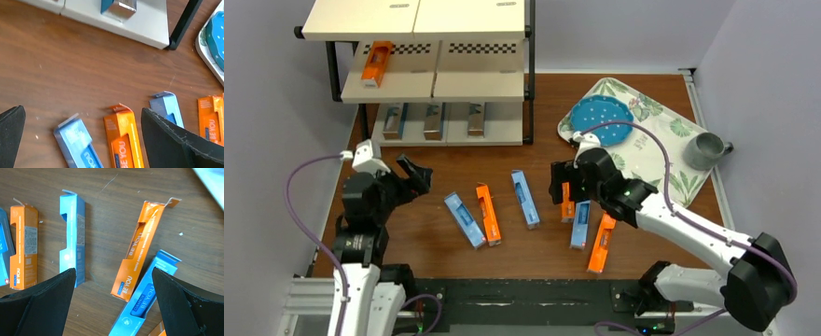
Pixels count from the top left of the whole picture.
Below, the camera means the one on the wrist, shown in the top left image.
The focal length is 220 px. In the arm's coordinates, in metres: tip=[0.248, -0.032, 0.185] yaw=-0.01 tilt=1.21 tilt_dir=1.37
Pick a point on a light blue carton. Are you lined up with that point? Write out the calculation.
Light blue carton: pixel (87, 165)
Spot straight below the gripper: (26, 129)
Gap right in the image ~ 0.082 m
Gap up in the image ~ -0.048 m
Image right, in the arm's axes = (cos(yaw), sin(yaw)) = (cos(-0.01), sin(-0.01)) = (1.000, -0.010)
Image up, in the arm's axes = (-sin(yaw), cos(yaw)) = (0.010, 1.000)
Move = gap right * image right + gap up * image up = 0.082 * (1.000, -0.010) + (-0.048) * (0.010, 1.000) = (0.082, -0.049) m
Goal = tip + move = (0.248, -0.032) + (0.082, -0.049) = (0.330, -0.081) m
Distance to move = sqrt(0.082**2 + (-0.049)**2) = 0.096 m
Lined up (within 0.02 m)? 0.096 >= 0.02, so no
